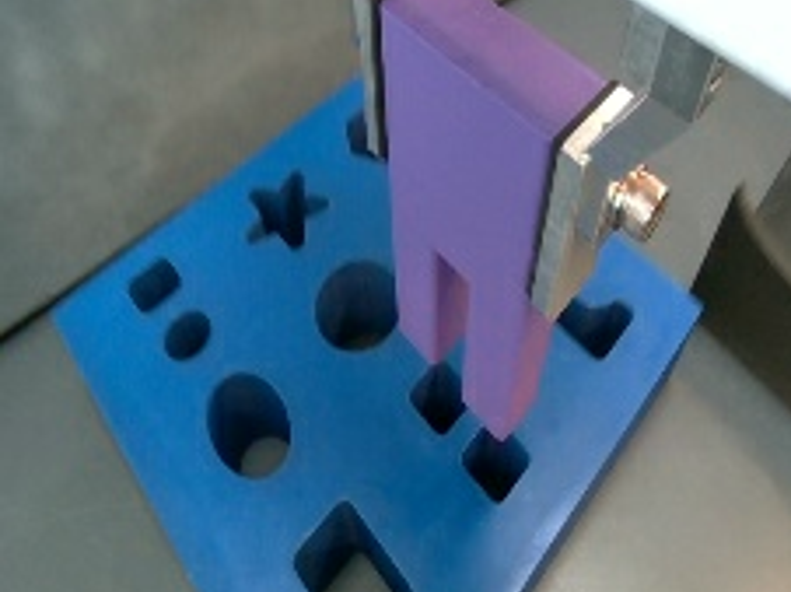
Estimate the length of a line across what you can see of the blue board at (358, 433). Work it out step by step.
Real span ~ 23.8 cm
Edges: (107, 272), (546, 554)
Apparent span = sqrt((546 - 107)**2 + (554 - 272)**2) = 522 px
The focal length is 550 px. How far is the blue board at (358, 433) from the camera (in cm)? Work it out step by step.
Depth = focal length * real span / apparent span = 550 * 23.8 / 522 = 25.1 cm
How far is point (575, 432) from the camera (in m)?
0.239
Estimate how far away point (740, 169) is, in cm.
38.4
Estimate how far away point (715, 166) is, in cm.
38.6
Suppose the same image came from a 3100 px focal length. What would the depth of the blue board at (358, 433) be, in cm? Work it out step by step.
Depth = focal length * real span / apparent span = 3100 * 23.8 / 522 = 141.3 cm
